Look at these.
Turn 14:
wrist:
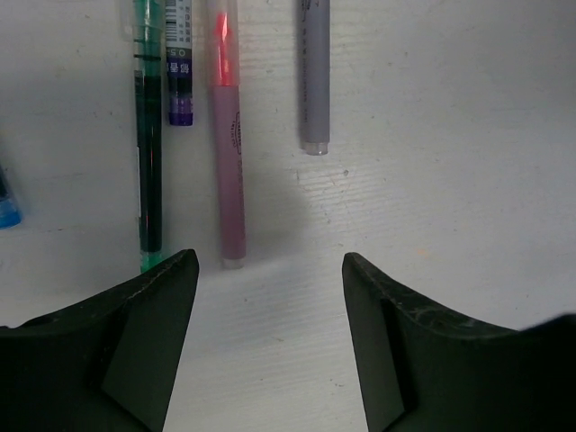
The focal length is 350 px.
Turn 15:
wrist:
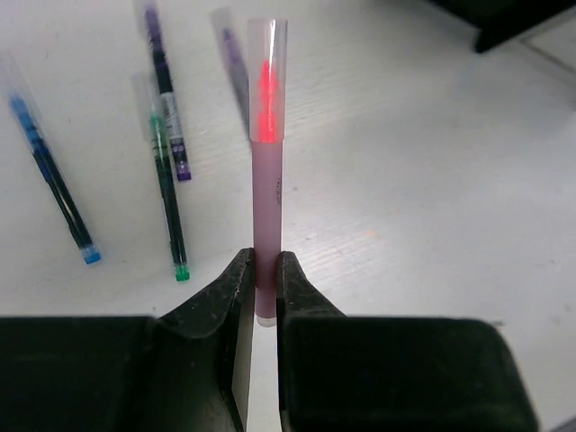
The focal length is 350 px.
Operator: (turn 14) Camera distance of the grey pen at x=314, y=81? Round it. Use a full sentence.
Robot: The camera sees the grey pen at x=314, y=81 at a depth of 14 cm.
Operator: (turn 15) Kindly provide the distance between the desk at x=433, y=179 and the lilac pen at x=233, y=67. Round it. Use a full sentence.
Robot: The distance from the desk at x=433, y=179 to the lilac pen at x=233, y=67 is 18 cm.
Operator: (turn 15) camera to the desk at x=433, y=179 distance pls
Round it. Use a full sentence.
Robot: The range from the camera to the desk at x=433, y=179 is 28 cm.
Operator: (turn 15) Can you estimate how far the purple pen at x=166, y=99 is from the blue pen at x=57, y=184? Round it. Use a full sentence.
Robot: The blue pen at x=57, y=184 and the purple pen at x=166, y=99 sit about 9 cm from each other.
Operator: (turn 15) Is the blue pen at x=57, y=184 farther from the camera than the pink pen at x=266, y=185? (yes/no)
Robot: yes
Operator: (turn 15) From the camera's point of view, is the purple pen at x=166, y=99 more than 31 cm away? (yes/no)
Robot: no
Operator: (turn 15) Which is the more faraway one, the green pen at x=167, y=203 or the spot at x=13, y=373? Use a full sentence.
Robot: Measured from the camera, the farther of the green pen at x=167, y=203 and the spot at x=13, y=373 is the green pen at x=167, y=203.
